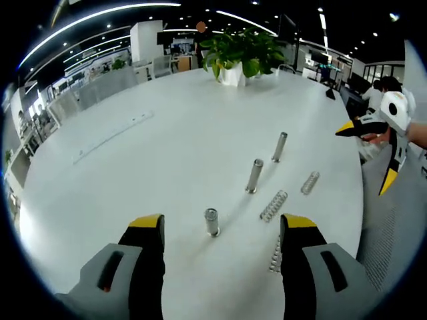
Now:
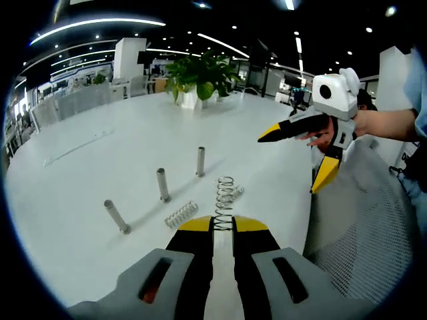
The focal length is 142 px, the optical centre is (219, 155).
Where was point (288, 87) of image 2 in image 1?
[314, 62]
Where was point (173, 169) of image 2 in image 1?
[246, 155]
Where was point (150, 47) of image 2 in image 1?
[167, 28]
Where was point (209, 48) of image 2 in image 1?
[229, 24]
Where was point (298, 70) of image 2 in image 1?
[323, 46]
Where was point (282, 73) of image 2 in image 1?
[306, 48]
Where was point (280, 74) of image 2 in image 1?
[304, 49]
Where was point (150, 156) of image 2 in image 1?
[214, 140]
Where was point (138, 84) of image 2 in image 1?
[160, 64]
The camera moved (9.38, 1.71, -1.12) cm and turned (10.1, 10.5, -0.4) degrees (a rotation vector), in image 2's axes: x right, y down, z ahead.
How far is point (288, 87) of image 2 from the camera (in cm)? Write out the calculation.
Match in image 1: (314, 62)
Lens distortion: too large to triangulate
Estimated depth ≈ 456.6 cm
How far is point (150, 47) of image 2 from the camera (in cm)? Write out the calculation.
Match in image 1: (167, 28)
Lens distortion: too large to triangulate
Estimated depth ≈ 371.6 cm
